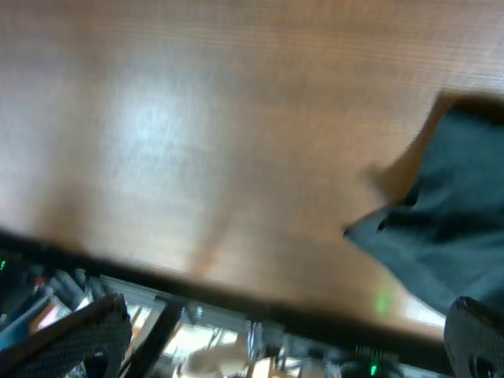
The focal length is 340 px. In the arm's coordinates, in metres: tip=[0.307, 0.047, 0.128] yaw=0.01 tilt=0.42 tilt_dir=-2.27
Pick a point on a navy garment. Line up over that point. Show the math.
Navy garment: pixel (502, 232)
Spot straight below the gripper: (357, 91)
Gap right in the picture ≈ 0.104 m
Gap up in the picture ≈ -0.075 m
Picture right, in the arm's axes = (cos(yaw), sin(yaw)) = (cos(0.01), sin(0.01)) = (1.000, 0.010)
Picture up, in the arm's axes = (-sin(yaw), cos(yaw)) = (-0.010, 1.000)
Move = gap right × picture right + gap up × picture up = 0.104 × (1.000, 0.010) + (-0.075) × (-0.010, 1.000) = (0.105, -0.074) m
New position = tip + move = (0.307, 0.047) + (0.105, -0.074) = (0.412, -0.027) m
Distance to move = √(0.105² + (-0.074)²) = 0.128 m
Already lined up (within 0.02 m)? 0.128 ≥ 0.02, so no
